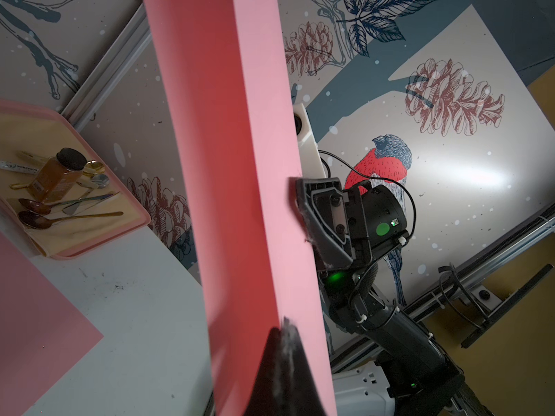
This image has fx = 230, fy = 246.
Is the tool tip left of the paper at 22,335? Return a boolean.
False
My hand camera: how far up or down to the paper at 22,335 from my aim, in cm?
21.1 cm down
